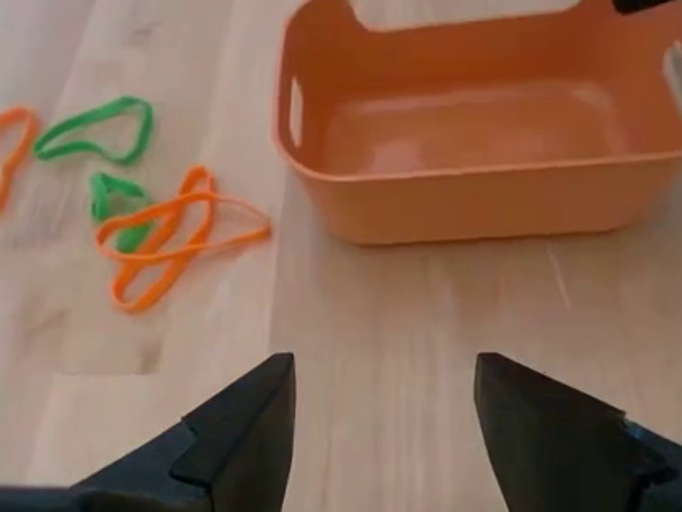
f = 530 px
Input: Please tell me the depth of the orange basket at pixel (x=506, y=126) as seen from the camera. No need to be exact.
Output: The picture puts the orange basket at a depth of 10 inches.
Input: In the picture from the camera on the wrist, what's the up/down difference between the orange basket and the gripper's direction line? No need to be exact.
Output: The TCP, moving up or down in the tool frame to center on the orange basket, needs to go 2 inches up.
Input: Relative to the gripper, how far over to the left or right is the orange basket? No need to be exact.
Output: With respect to the gripper tips, the lateral displacement of the orange basket is 3 inches to the right.
